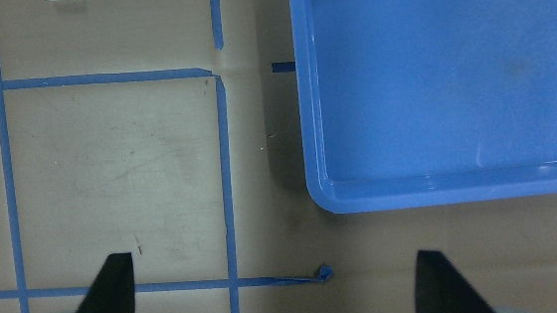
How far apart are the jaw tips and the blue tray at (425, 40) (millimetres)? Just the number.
389

